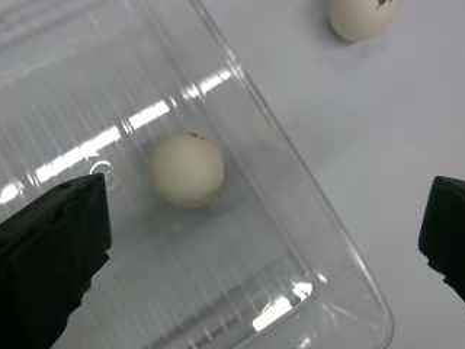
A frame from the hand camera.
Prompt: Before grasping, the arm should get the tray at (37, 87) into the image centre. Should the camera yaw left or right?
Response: left

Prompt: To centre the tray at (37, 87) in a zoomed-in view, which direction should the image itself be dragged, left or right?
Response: right

